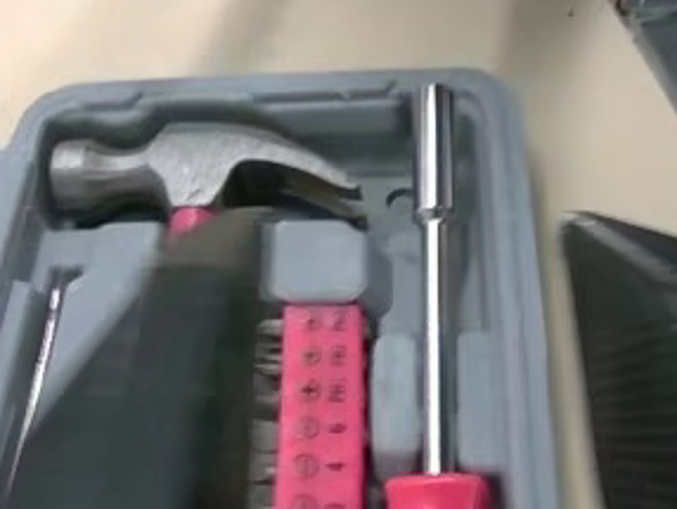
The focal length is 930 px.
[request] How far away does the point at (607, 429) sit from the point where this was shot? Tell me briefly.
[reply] Somewhere near 82 millimeters.
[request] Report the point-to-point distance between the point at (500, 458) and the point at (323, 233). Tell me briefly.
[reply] About 62 millimeters, straight-line.
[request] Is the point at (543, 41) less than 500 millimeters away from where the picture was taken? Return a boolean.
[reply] True
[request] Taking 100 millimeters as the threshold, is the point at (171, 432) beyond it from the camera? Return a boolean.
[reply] False
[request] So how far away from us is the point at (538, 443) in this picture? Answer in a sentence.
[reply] I'd estimate 168 millimeters.
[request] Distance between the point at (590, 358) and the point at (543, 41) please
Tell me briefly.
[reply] roughly 183 millimeters
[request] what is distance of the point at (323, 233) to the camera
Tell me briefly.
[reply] Depth: 200 millimeters.
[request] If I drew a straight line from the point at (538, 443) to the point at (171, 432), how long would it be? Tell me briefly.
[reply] Roughly 118 millimeters in a straight line.
